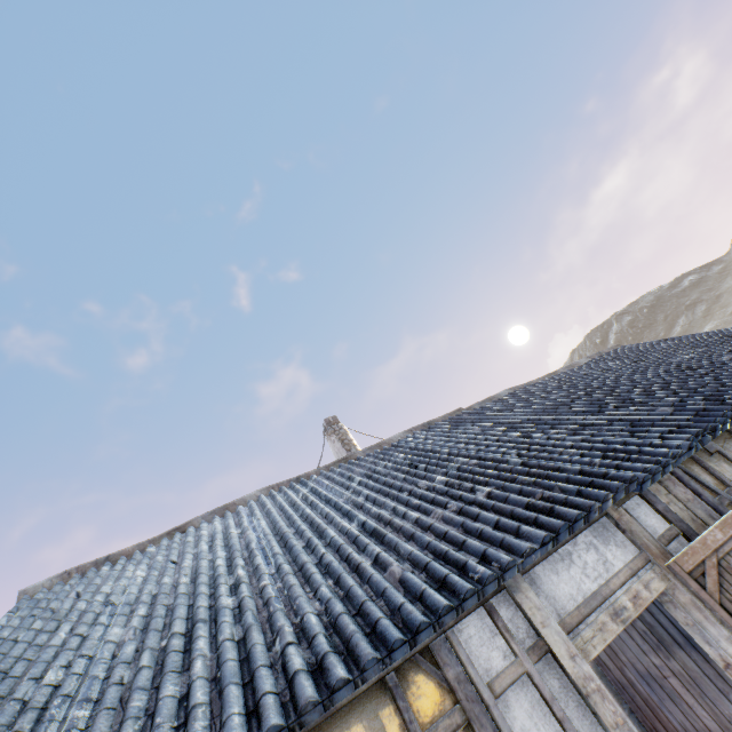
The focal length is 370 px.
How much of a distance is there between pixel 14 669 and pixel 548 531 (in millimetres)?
4570

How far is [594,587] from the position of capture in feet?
10.1

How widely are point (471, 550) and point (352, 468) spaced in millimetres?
3537

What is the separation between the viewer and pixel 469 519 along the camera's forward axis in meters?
3.36

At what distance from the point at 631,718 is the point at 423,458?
13.6 ft

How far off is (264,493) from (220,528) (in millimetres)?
1073

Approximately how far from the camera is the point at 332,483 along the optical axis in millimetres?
5875

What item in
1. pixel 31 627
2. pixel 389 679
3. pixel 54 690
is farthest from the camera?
pixel 31 627

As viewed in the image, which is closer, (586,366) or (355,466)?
(355,466)

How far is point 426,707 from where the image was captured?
7.98ft

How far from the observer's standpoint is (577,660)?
2654 mm

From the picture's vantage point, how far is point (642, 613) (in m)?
4.27

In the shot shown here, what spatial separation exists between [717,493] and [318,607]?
167 inches

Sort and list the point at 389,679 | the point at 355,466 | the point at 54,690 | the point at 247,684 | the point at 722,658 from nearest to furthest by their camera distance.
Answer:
the point at 247,684 → the point at 389,679 → the point at 54,690 → the point at 722,658 → the point at 355,466

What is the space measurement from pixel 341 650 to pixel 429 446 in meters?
4.13

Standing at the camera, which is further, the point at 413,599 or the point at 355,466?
the point at 355,466

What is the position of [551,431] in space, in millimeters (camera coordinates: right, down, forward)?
(2489, 881, 4902)

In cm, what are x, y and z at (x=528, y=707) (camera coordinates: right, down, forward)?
(111, 232, 249)

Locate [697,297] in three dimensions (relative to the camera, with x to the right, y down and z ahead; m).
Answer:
(70.57, -14.50, 78.00)

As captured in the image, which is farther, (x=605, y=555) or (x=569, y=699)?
(x=605, y=555)

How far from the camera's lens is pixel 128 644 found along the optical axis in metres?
2.96

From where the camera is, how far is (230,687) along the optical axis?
2.15m

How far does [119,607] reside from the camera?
3.72 metres
